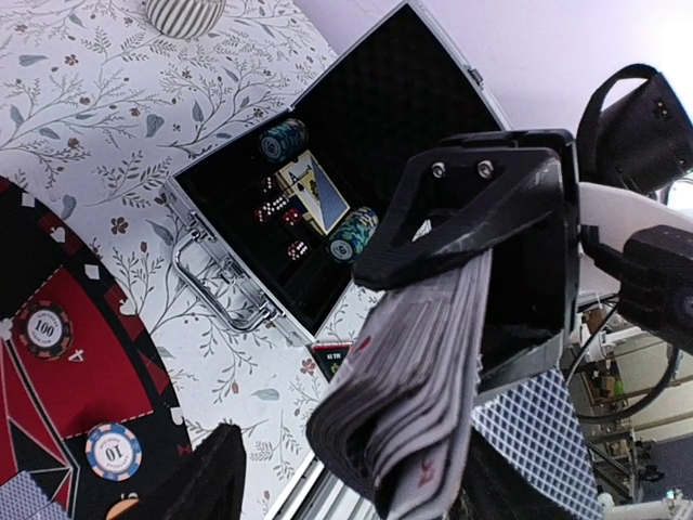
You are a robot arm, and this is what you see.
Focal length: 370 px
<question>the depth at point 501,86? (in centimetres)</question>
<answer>59.1</answer>
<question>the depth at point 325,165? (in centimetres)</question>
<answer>44.7</answer>
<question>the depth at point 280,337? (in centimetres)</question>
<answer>35.7</answer>
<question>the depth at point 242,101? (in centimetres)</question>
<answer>42.9</answer>
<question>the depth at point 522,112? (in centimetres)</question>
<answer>60.0</answer>
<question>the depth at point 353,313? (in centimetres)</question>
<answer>43.8</answer>
